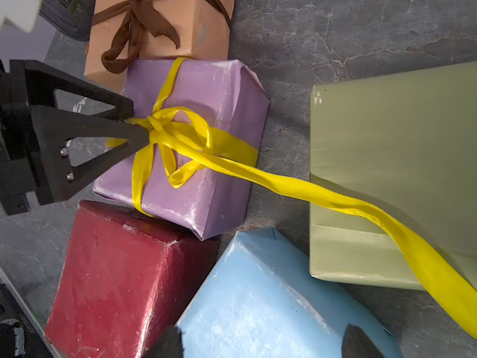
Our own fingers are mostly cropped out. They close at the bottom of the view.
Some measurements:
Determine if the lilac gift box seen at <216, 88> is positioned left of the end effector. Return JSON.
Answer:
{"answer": true}
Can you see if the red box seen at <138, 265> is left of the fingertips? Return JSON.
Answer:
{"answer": true}
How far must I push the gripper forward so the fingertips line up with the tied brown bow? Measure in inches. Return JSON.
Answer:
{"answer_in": 10.8}
